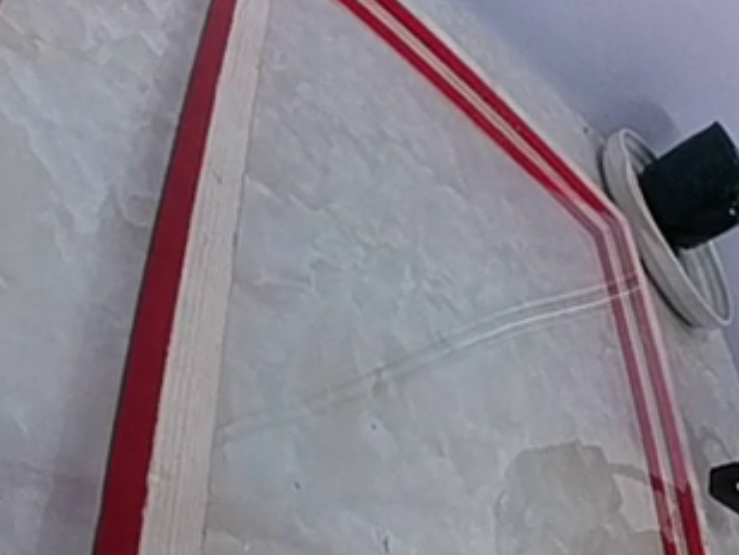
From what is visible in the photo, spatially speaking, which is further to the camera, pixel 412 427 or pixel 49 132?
pixel 412 427

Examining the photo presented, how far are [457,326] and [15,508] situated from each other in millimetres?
219

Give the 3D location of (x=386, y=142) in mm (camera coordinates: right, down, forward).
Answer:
(8, -61, 381)

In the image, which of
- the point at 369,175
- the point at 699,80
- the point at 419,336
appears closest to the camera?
the point at 419,336

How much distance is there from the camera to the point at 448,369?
32.4 centimetres

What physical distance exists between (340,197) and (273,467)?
0.130 metres

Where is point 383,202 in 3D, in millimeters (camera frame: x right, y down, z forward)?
(6, -31, 351)

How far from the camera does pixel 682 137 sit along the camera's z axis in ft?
2.615

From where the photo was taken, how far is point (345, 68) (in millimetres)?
387

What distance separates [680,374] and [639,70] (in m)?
0.290

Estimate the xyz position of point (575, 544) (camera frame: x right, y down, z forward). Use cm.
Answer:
(8.7, 11.1, 33.6)

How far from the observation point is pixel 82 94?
241 mm

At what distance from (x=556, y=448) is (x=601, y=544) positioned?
0.160 feet

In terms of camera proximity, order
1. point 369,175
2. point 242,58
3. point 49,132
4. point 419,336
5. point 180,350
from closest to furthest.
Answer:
point 180,350, point 49,132, point 242,58, point 419,336, point 369,175

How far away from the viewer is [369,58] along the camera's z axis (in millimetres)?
414

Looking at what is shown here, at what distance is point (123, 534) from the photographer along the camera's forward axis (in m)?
0.164

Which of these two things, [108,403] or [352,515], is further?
[352,515]

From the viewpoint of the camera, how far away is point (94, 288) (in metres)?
0.209

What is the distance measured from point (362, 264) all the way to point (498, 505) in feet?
0.339

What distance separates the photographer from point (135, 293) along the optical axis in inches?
8.63

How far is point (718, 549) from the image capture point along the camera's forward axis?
0.478 m

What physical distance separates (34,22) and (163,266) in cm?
9.3
